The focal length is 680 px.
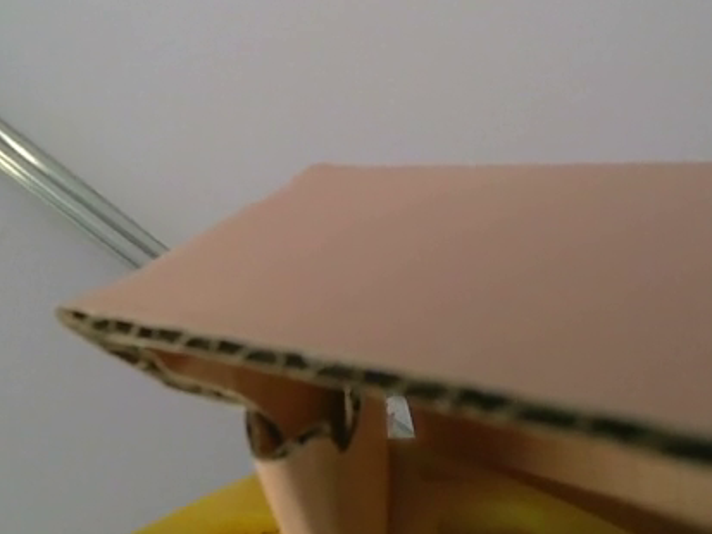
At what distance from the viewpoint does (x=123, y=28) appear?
498mm

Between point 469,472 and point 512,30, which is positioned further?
point 512,30

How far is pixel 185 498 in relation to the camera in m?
0.66

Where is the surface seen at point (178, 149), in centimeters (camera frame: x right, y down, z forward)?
(-15.1, -10.0, 56.8)

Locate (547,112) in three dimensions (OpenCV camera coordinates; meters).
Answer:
(0.136, -0.110, 0.477)

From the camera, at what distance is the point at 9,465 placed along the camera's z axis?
1.907 feet

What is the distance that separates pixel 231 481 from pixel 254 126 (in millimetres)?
362

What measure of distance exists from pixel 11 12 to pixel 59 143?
0.400 ft

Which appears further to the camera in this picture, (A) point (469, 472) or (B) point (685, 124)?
(B) point (685, 124)

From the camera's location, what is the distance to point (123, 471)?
63.1 centimetres

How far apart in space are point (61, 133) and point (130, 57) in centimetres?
12.1

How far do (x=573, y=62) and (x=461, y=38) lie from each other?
77 millimetres

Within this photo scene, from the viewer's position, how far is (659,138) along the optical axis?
1.517 ft

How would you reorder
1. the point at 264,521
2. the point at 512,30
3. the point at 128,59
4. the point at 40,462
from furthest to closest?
the point at 40,462 > the point at 128,59 > the point at 512,30 > the point at 264,521

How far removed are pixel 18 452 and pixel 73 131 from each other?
0.926 ft

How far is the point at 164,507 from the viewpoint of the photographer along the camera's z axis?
64.5cm

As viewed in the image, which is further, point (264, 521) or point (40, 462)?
point (40, 462)

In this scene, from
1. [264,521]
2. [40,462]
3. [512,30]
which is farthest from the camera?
[40,462]

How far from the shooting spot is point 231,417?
695mm

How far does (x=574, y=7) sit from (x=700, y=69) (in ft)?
0.29

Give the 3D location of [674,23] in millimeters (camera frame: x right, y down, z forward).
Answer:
(197, -151, 411)

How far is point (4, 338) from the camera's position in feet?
1.94

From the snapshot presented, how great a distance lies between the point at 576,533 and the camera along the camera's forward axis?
67mm
